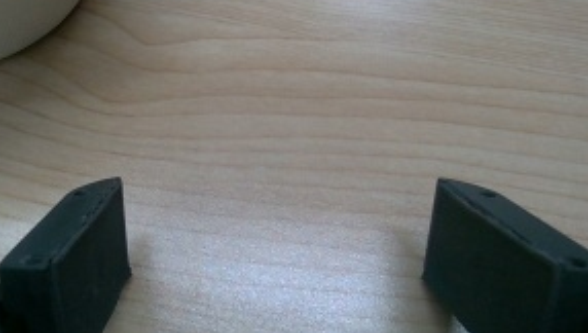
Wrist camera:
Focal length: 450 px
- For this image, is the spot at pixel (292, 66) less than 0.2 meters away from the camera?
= Yes.
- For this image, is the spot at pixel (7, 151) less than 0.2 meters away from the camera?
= Yes.
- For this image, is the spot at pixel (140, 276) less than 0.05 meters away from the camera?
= No.
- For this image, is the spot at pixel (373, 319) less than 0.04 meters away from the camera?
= No.
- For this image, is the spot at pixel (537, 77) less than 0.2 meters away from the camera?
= Yes.
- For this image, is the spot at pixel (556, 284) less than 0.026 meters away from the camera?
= No.
